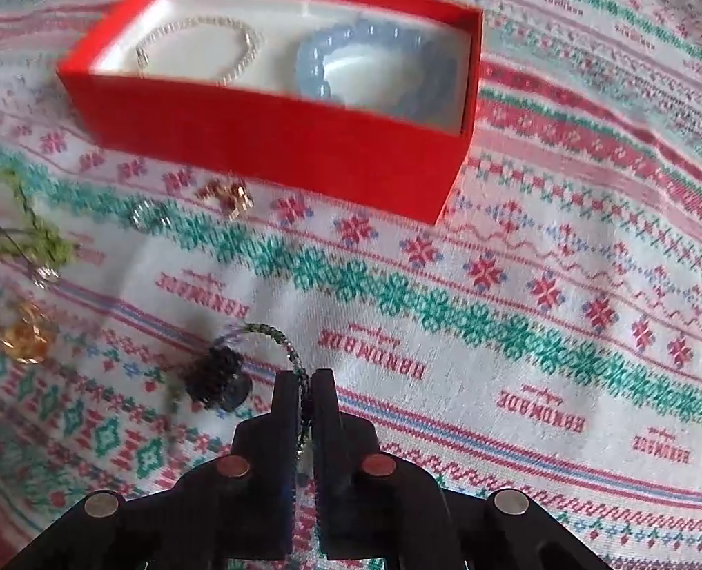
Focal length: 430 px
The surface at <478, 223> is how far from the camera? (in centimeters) About 18.3 centimeters.
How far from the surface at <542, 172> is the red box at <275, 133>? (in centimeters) About 13.2 centimeters.
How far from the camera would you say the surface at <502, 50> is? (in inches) About 8.6 inches.
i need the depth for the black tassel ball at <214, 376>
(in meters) About 0.139 meters.
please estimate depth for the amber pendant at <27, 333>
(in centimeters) About 14.5 centimeters.
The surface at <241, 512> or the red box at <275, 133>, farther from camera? The red box at <275, 133>.
